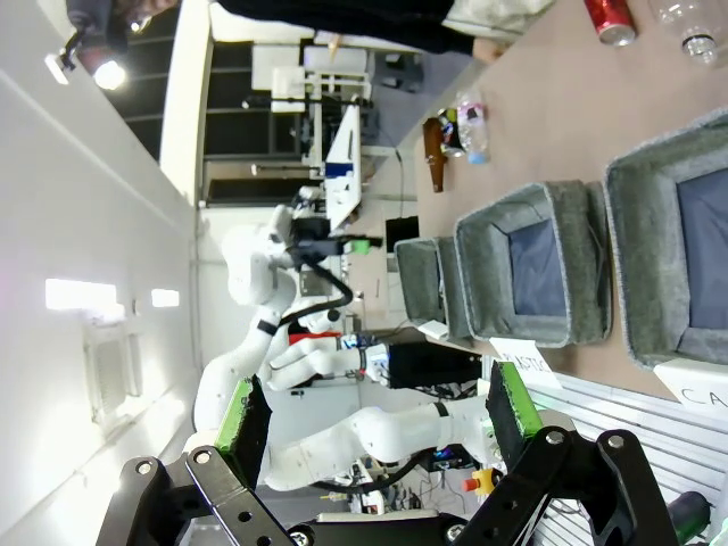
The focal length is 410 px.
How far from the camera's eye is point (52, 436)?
1.668 metres

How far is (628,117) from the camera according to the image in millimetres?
433

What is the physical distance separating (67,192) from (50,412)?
1.293 m

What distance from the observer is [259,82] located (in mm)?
4803

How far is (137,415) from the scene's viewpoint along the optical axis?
2.821 metres

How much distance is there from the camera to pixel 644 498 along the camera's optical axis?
0.219ft

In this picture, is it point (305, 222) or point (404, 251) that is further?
point (404, 251)

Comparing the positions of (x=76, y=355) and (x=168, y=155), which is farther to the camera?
(x=168, y=155)

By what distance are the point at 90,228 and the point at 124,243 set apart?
555mm

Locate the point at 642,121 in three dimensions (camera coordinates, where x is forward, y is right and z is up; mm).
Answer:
(411, 348, 201)

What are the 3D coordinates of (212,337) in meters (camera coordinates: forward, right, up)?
(5.087, -1.966, -0.726)

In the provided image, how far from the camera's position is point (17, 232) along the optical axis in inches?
60.92

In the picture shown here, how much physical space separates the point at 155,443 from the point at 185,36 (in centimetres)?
459.2

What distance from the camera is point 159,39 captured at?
4.120 m

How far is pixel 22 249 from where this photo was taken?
1590 mm

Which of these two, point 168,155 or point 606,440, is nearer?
point 606,440

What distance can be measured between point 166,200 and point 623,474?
439.7cm

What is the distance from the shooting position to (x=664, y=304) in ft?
1.258

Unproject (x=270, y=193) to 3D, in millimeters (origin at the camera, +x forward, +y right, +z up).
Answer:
(5224, -1225, 1131)

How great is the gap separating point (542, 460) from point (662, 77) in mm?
505

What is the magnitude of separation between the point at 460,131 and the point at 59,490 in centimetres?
245.9

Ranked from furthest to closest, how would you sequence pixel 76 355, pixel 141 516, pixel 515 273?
1. pixel 76 355
2. pixel 515 273
3. pixel 141 516

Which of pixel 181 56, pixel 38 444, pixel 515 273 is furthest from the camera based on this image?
pixel 181 56
